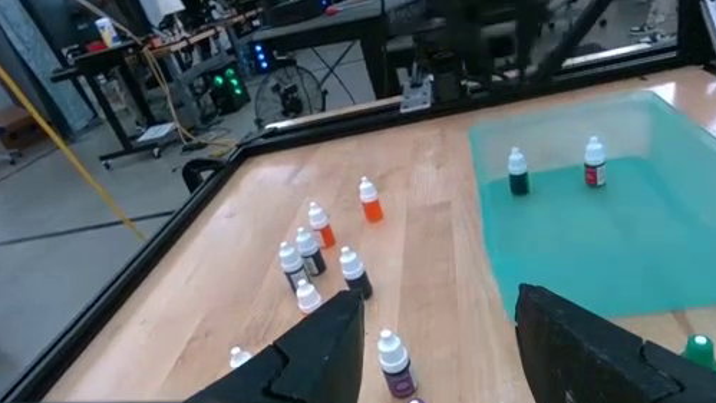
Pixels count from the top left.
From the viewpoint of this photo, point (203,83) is 463.1 cm away.
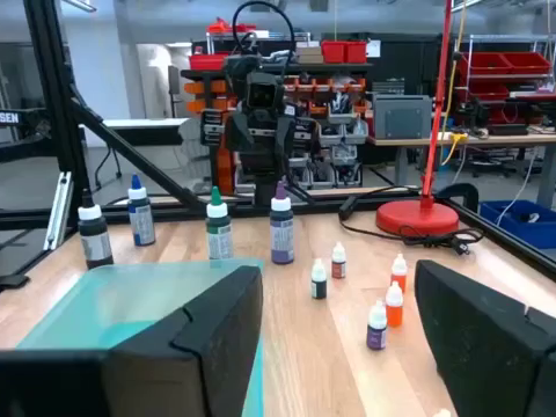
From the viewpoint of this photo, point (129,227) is 73.1 cm away.
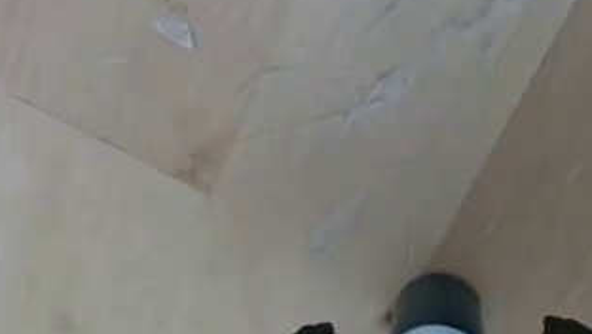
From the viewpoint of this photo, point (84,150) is 14.4 cm away.
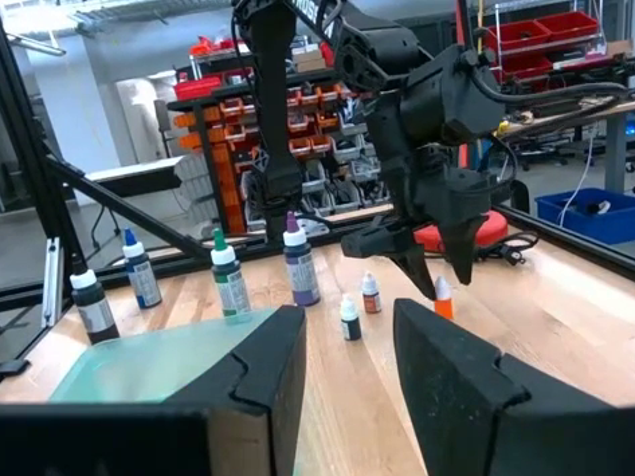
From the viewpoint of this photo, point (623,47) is 340.5 cm away.
